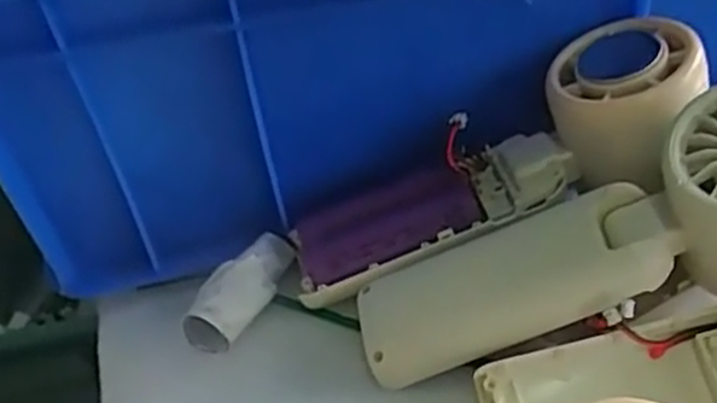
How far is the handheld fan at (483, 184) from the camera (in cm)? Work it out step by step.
Endpoints: (293, 230), (709, 77)
Physical size ~ 16.2 cm
Size in the image = sqrt((709 - 293)**2 + (230 - 77)**2) = 443 px
Focal length ~ 840 px
Depth = focal length * physical size / size in the image = 840 * 16.2 / 443 = 30.7 cm
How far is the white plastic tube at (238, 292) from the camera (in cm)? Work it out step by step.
Endpoints: (284, 238), (190, 344)
Physical size ~ 5.2 cm
Size in the image = sqrt((284 - 190)**2 + (344 - 238)**2) = 142 px
Depth = focal length * physical size / size in the image = 840 * 5.2 / 142 = 30.8 cm
